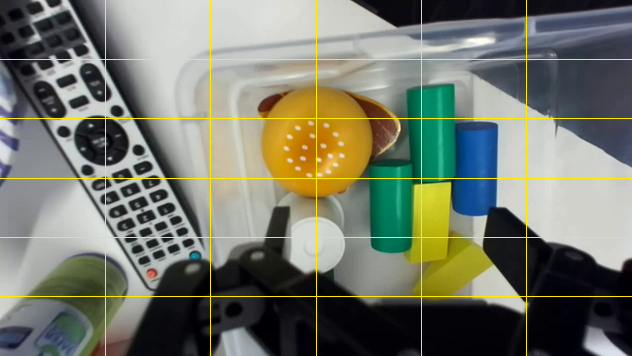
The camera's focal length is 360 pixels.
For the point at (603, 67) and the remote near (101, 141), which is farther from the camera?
It's the point at (603, 67).

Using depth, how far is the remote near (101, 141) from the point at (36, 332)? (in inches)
Roughly 4.0 inches in a straight line.

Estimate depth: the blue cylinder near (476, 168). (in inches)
I'd estimate 9.4 inches.

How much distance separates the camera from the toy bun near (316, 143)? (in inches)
The camera is 8.3 inches from the toy bun near (316, 143).

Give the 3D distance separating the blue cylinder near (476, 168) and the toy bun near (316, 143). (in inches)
Best guess: 4.3 inches.

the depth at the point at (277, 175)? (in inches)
Roughly 8.6 inches from the viewpoint.

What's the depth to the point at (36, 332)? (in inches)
Its depth is about 7.0 inches.

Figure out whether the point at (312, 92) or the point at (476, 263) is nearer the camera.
the point at (312, 92)

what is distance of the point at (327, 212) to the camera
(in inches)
The depth is 8.7 inches.

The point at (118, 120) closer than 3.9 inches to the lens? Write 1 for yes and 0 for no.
0

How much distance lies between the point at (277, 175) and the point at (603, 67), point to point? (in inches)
Roughly 9.5 inches in a straight line.

